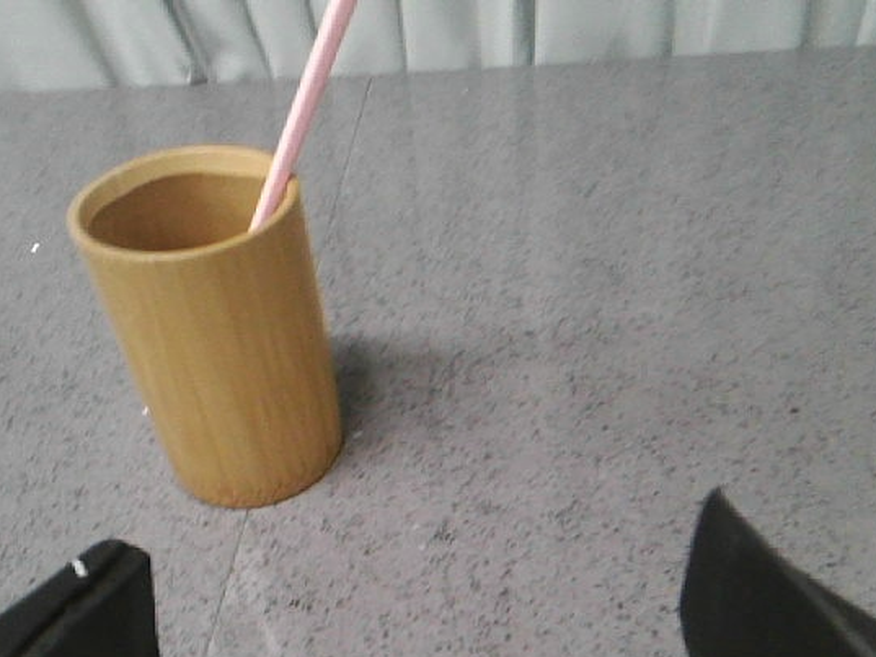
Is the bamboo cylinder at (212, 302) positioned less than 10 centimetres from the arm's fingertips? Answer: no
Along the direction of approach, how far does the thin pink chopstick at (325, 57) lie ahead of the tips? Reply in plain English. Answer: Along where the gripper points, the separation between its tips and the thin pink chopstick at (325, 57) is 19.5 centimetres.
what in-plane offset gets the end effector aligned with the thin pink chopstick at (325, 57) in the wrist cam view
Reply in plain English. Answer: To line the gripper up with the thin pink chopstick at (325, 57), it should move 2.9 centimetres to the left and 7.5 centimetres up.
